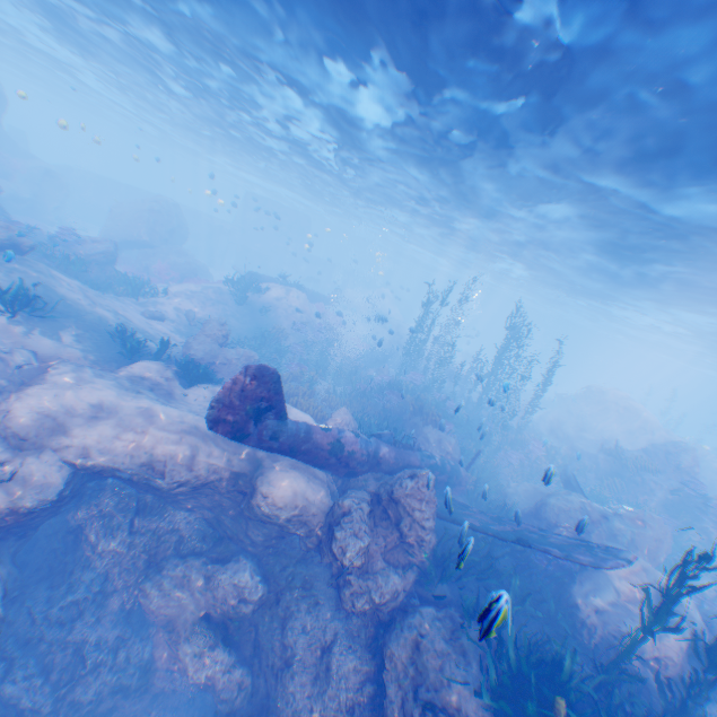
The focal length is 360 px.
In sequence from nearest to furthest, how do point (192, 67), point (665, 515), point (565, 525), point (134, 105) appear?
point (565, 525) → point (665, 515) → point (192, 67) → point (134, 105)

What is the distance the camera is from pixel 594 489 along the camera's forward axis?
19306 millimetres

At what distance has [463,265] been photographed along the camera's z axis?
162 ft

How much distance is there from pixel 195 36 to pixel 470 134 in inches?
478

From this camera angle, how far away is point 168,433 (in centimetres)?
949

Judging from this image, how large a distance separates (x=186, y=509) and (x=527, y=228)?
74.8ft

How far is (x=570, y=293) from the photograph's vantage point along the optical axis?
36.9m

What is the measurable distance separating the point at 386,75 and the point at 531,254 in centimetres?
2024

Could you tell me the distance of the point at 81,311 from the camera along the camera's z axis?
1306 centimetres

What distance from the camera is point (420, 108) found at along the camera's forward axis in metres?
13.4

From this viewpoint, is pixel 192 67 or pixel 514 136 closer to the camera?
pixel 514 136

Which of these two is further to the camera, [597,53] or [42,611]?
[42,611]

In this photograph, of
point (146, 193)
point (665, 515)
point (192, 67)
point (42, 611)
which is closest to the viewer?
point (42, 611)

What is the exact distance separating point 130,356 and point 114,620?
788 centimetres

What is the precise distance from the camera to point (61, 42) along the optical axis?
77.5 ft

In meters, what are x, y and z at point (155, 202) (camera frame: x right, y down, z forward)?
(-18.74, -14.33, 33.29)

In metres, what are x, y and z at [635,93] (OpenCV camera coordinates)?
(6.61, -6.34, 8.63)

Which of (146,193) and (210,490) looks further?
(146,193)

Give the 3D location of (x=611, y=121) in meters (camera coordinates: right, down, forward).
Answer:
(6.94, -6.50, 9.91)

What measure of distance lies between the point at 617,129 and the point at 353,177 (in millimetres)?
19909

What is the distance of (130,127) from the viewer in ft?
161

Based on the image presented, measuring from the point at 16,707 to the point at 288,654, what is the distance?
6.00 metres

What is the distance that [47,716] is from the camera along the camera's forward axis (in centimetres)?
809
